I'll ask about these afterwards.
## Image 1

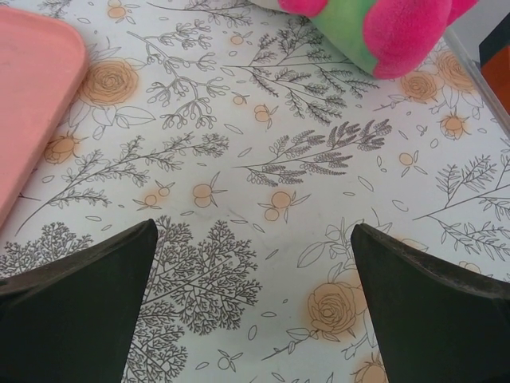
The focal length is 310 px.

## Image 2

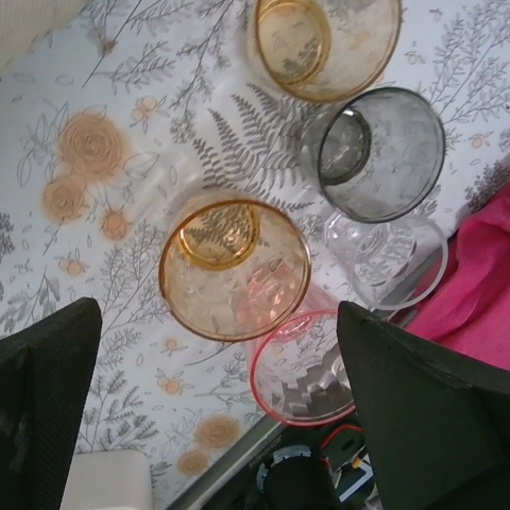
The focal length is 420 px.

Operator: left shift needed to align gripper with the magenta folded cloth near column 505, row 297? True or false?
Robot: False.
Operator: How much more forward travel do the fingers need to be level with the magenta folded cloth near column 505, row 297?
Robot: The remaining forward travel before the fingers are even with the magenta folded cloth near column 505, row 297 is 8.8 cm.
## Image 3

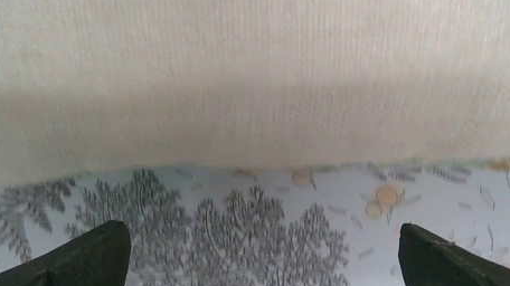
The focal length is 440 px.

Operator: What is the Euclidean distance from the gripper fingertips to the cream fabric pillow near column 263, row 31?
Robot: The straight-line distance between the gripper tips and the cream fabric pillow near column 263, row 31 is 6.5 cm.
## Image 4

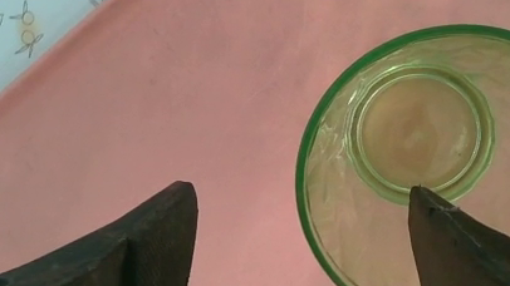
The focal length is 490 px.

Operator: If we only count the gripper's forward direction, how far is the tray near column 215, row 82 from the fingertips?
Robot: To be level with the tray near column 215, row 82, the gripper must still advance 8.0 cm.
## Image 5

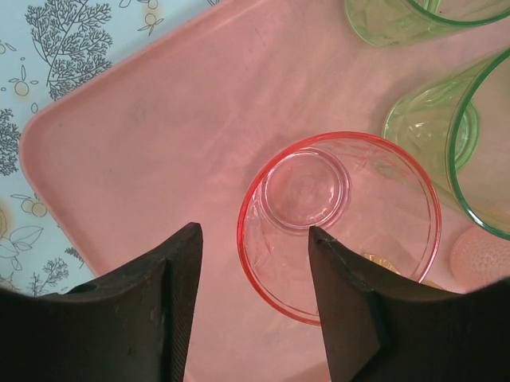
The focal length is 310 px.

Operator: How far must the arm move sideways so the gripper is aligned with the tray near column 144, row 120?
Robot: To line the gripper up with the tray near column 144, row 120, it needs to move 7.3 cm left.
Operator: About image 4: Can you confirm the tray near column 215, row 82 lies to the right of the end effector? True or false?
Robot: False.
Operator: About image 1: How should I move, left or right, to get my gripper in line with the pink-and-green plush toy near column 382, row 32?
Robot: Relative to the gripper, the pink-and-green plush toy near column 382, row 32 is on the right.
